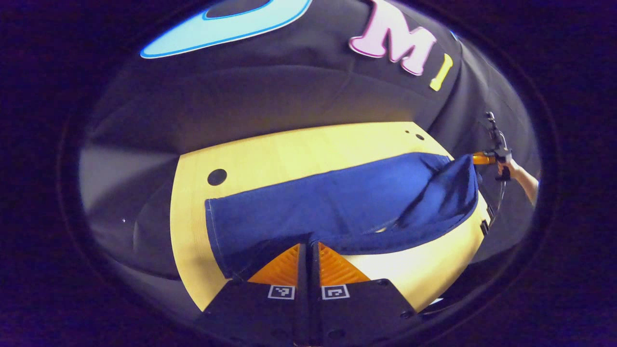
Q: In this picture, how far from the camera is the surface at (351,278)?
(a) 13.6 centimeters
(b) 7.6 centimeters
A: b
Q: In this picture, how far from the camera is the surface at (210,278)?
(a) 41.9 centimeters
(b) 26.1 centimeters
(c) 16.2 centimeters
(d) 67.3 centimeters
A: c
